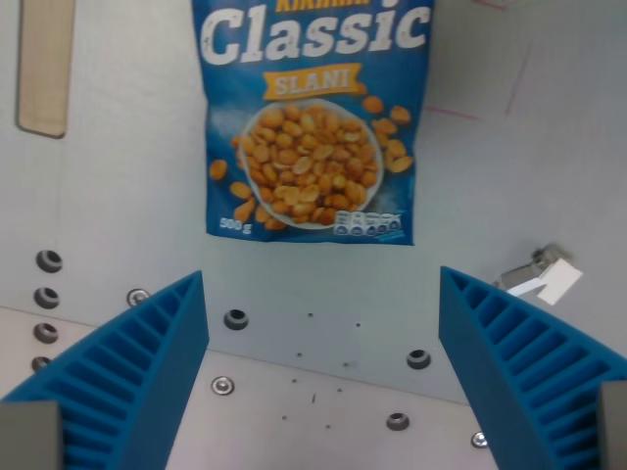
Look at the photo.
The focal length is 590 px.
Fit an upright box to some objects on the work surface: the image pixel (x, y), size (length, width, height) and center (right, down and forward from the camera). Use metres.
- metal clamp: [551, 272]; [0.049, 0.030, 0.023]; [0.155, 0.031, 0.410] m

